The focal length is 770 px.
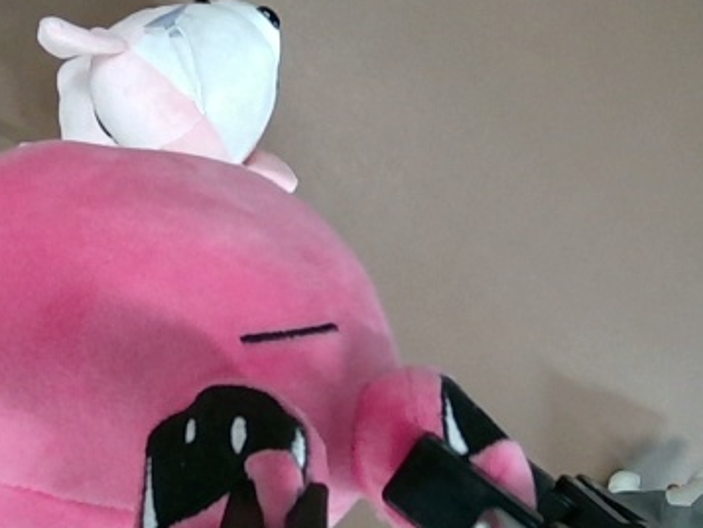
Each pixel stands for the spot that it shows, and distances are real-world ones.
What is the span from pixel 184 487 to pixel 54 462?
5.5 centimetres

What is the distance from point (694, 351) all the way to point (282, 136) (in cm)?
58.3

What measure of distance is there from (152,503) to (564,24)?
60.9cm

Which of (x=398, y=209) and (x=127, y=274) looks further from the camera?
(x=398, y=209)

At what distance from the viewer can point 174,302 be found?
0.685 ft

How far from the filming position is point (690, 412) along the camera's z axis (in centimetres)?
94.7

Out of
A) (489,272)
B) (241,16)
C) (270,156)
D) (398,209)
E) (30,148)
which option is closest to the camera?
(30,148)

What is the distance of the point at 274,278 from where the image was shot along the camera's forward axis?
21.5 centimetres

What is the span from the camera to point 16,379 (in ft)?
0.65

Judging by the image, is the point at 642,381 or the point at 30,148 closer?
the point at 30,148

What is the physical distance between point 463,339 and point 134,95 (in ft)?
1.48

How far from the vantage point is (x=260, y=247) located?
21.8 cm

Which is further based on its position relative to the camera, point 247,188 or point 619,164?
point 619,164

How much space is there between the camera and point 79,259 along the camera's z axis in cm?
20.9

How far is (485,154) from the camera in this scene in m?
0.68

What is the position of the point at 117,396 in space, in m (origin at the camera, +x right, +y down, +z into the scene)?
(-0.063, 0.035, 0.201)

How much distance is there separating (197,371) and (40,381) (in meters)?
0.04

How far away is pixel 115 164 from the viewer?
22.9 cm

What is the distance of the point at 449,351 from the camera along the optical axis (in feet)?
2.47

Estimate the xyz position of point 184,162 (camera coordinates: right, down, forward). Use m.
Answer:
(-0.053, -0.032, 0.238)

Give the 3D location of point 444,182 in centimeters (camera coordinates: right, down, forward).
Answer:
(8.1, -7.2, 67.5)

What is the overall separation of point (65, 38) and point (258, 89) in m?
0.10

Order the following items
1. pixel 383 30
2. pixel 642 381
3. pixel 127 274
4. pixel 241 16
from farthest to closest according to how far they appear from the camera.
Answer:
pixel 642 381, pixel 383 30, pixel 241 16, pixel 127 274
